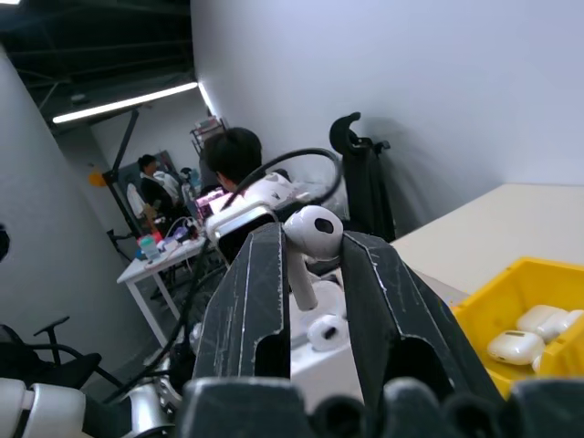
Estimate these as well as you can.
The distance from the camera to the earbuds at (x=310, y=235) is 98 millimetres.
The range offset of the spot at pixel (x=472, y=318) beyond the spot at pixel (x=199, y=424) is 337 millimetres.
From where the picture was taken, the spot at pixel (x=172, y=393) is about 328 millimetres away.
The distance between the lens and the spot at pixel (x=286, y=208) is 244 millimetres.
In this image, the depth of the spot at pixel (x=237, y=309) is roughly 63 millimetres.
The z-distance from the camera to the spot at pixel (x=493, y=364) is 372 millimetres.
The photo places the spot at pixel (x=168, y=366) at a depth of 335 millimetres.
